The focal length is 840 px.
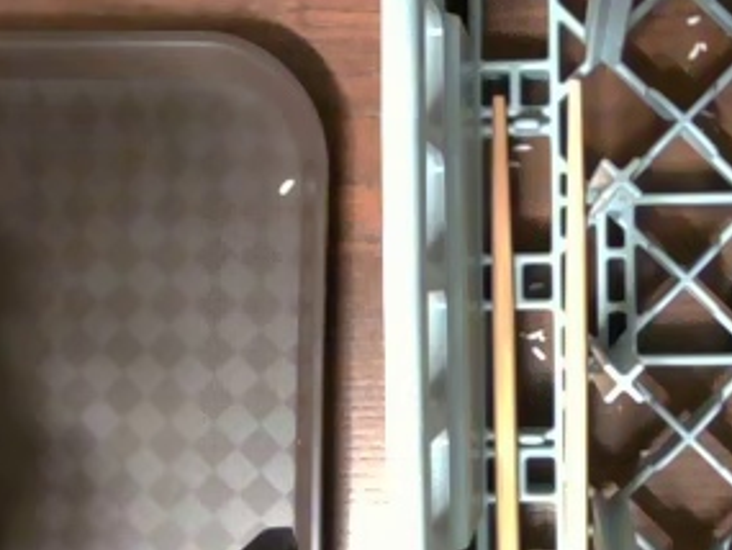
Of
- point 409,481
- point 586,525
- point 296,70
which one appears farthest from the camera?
point 296,70

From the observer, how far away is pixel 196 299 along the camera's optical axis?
327mm

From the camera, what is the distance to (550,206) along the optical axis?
28.8cm

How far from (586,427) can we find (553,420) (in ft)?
0.049

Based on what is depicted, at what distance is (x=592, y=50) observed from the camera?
0.269 meters

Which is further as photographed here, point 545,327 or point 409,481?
point 545,327

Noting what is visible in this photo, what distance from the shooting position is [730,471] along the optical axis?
10.54 inches

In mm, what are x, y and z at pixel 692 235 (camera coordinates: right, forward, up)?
(113, 275, 14)

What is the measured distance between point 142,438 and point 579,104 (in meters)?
0.202

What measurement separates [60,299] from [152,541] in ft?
0.319

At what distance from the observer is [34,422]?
341 millimetres

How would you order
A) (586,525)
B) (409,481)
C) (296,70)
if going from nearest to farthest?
(409,481) < (586,525) < (296,70)

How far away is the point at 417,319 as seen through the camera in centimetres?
20.9

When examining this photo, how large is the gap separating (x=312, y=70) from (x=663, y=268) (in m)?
0.148

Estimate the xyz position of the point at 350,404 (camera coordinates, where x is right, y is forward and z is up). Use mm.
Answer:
(-4, 313, -48)

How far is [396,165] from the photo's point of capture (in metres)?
0.211

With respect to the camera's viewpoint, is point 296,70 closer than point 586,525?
No

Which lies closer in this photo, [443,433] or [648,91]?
[443,433]

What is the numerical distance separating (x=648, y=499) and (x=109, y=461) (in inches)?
7.93

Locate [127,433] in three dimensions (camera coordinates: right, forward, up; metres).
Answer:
(-0.087, 0.333, -0.059)

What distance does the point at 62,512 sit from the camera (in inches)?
13.30

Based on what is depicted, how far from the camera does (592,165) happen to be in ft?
0.939

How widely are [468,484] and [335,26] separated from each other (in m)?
0.173
